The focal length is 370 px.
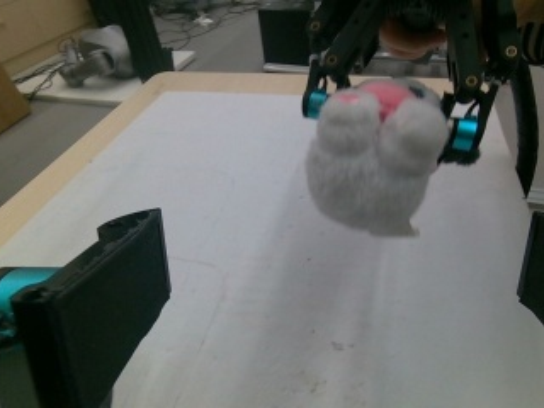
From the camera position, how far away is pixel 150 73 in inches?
55.38

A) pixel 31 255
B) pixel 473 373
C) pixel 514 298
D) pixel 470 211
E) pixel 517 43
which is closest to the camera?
pixel 517 43

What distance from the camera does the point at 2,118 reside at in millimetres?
2043

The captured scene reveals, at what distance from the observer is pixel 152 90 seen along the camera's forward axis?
0.680m

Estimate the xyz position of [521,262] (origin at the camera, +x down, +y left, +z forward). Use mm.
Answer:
(50, -212, 294)

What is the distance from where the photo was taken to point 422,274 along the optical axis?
0.983ft

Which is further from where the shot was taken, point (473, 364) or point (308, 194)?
point (308, 194)

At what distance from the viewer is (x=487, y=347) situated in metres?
0.248

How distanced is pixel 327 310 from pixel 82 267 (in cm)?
24.6

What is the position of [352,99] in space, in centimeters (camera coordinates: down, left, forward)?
(-3.7, -2.9, 12.8)

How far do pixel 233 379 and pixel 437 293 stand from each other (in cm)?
16.9

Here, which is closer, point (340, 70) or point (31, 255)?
point (340, 70)

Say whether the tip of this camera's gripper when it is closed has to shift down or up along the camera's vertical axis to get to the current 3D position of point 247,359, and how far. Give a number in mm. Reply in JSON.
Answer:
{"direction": "down", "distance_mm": 106}

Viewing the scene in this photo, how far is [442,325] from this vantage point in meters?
0.264

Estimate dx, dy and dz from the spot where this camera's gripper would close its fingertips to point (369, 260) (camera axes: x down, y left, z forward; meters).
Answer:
(0.044, -0.065, 0.205)

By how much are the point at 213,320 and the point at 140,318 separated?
0.229 meters

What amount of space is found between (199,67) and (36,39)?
1.265 metres

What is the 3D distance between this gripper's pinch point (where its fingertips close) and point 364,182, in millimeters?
24

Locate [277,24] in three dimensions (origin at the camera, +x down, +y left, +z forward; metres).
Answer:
(-1.047, -0.037, 2.140)

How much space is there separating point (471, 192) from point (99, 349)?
0.382 meters

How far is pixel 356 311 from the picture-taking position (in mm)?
283

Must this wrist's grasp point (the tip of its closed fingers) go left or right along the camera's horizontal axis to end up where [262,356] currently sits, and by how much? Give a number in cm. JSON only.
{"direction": "left", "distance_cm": 2.7}

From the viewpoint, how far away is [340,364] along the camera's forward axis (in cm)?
25.5

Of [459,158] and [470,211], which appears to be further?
[470,211]

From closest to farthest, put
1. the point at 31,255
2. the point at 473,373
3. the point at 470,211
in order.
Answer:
the point at 473,373 < the point at 470,211 < the point at 31,255

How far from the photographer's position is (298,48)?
2174mm

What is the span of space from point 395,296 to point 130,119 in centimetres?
49.6
